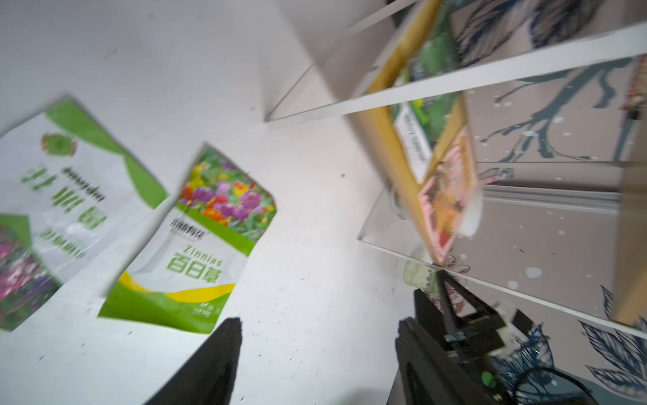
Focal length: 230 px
### Work out how far the spot at pixel [298, 203] is from the camera's viewpoint.
Options: 35.7 centimetres | 76.3 centimetres | 16.7 centimetres | 163.3 centimetres
35.7 centimetres

### depth from camera for the spot at pixel [99, 126]
Options: 20.1 centimetres | 2.3 centimetres | 4.8 centimetres | 9.8 centimetres
20.1 centimetres

### Say which is more distant from the camera: the spot at pixel [153, 157] or the spot at pixel [234, 198].
Options: the spot at pixel [153, 157] | the spot at pixel [234, 198]
the spot at pixel [234, 198]

### Need depth of the spot at pixel [446, 153] from the camera.
Options: 15.9 centimetres | 58.7 centimetres | 30.6 centimetres | 112.9 centimetres
30.6 centimetres

### What's the distance from my viewpoint to the spot at pixel [437, 347]?
Options: 4.0 centimetres | 7.5 centimetres | 2.1 centimetres | 14.2 centimetres
7.5 centimetres

